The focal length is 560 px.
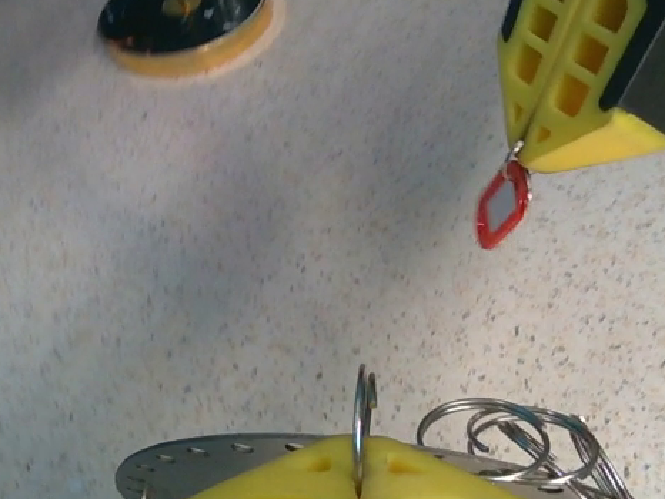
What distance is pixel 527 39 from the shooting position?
0.161m

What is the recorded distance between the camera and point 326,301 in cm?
32.8

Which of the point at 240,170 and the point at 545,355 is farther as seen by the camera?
the point at 240,170

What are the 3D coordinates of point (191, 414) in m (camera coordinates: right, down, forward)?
(-0.076, 0.089, 0.300)

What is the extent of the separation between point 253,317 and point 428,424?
0.120 m

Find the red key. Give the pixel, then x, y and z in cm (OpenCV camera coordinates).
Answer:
[503,204], at (5.8, -1.5, 18.7)

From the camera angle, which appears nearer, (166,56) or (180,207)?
(180,207)

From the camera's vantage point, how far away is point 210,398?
30.4 cm

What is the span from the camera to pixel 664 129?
151 millimetres

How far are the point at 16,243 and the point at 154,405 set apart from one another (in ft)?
0.572

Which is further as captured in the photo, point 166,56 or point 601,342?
point 166,56

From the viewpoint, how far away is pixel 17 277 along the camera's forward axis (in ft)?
1.226

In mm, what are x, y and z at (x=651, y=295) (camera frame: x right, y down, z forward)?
(176, 26, 298)

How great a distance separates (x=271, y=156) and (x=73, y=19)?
0.301 metres

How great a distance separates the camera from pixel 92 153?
1.426 ft

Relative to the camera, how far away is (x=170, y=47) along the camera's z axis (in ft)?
1.530

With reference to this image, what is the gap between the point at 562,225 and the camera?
33.3 centimetres

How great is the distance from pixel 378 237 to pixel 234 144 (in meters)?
0.140

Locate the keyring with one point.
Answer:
[361, 427]
